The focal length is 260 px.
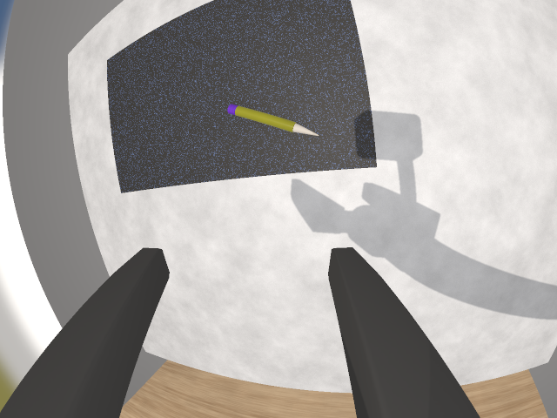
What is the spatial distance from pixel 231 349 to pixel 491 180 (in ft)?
1.491

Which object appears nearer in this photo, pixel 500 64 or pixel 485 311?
pixel 500 64

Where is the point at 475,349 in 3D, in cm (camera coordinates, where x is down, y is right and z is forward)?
(20.4, 28.6, 25.5)

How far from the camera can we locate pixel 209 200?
32.4 cm

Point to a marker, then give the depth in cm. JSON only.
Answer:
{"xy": [268, 119], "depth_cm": 25.9}

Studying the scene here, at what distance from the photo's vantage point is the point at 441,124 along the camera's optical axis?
0.214 metres

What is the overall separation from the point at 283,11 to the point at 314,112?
128mm

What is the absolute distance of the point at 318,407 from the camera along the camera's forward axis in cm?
39.5

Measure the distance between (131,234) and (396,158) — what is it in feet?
1.378

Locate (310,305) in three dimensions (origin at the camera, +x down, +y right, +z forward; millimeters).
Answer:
(126, 42, 318)

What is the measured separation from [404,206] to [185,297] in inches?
13.94

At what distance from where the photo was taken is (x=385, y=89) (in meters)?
0.223

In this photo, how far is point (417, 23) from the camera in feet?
0.622

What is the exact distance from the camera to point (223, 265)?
13.58 inches

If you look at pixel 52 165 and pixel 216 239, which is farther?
pixel 52 165

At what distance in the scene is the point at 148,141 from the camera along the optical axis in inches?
13.10

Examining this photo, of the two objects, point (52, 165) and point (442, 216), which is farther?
point (52, 165)

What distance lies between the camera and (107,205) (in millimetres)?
405
